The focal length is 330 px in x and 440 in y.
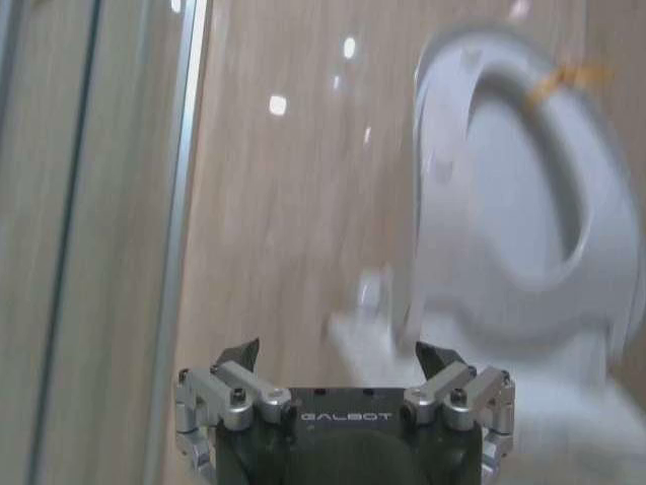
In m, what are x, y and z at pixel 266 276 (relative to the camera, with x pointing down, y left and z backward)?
(0.058, 0.129, -0.740)

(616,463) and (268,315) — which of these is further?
(268,315)

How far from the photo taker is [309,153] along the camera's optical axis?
0.800 meters

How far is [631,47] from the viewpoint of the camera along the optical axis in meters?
0.849

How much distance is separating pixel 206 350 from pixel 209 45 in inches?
20.82

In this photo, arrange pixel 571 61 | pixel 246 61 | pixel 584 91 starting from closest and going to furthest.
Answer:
pixel 584 91 < pixel 246 61 < pixel 571 61

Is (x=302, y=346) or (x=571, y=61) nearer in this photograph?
(x=302, y=346)

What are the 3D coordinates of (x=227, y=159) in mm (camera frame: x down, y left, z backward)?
(-141, 220, -758)

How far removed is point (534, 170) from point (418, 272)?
31.5cm

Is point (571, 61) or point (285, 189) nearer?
point (285, 189)

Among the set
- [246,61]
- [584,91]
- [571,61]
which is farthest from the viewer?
[571,61]

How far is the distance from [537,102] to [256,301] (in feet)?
2.061

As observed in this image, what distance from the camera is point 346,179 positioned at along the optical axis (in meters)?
0.810

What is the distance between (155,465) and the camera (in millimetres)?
643

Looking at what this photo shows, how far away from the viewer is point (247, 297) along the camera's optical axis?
725 mm

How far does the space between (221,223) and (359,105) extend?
40.8cm

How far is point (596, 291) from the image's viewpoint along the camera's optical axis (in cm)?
48.7

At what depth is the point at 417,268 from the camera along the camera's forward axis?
18.45 inches

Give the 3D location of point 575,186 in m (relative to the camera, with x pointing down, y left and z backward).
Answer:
(-0.071, -0.422, -0.544)

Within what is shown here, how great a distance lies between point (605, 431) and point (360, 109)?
667mm

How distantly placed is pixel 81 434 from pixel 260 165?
53.4 cm

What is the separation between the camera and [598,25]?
94.5 cm

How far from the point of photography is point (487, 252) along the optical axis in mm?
484
